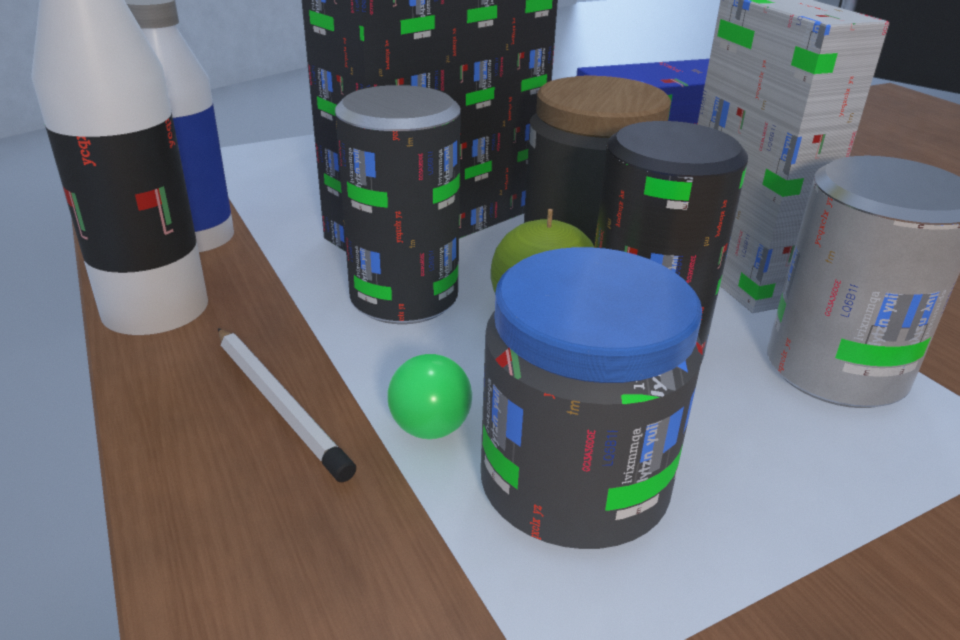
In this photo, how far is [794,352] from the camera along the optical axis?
15.56 inches

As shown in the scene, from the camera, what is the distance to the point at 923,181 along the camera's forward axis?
0.36 metres

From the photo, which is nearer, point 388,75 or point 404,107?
point 404,107

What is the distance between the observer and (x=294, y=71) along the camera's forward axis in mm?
3811

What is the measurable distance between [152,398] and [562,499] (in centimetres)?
21.9

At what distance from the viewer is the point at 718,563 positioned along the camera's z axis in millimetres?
307

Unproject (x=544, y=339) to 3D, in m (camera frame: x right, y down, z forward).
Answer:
(0.022, 0.007, 0.263)

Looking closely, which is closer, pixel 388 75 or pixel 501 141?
pixel 388 75

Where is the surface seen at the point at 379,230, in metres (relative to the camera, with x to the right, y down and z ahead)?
(-0.054, -0.048, 0.412)

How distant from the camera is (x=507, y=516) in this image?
314 mm

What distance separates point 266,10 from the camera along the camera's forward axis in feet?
11.79

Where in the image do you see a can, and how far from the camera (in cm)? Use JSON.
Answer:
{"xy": [867, 280], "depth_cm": 35.3}

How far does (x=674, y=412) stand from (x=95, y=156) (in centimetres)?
29.8

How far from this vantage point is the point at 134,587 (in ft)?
0.95

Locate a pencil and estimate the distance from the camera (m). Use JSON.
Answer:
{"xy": [289, 409], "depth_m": 0.365}

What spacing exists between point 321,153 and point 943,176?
35.1cm

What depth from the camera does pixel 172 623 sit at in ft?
0.91

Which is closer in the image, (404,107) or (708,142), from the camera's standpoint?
(708,142)

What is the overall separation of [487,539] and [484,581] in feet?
0.07
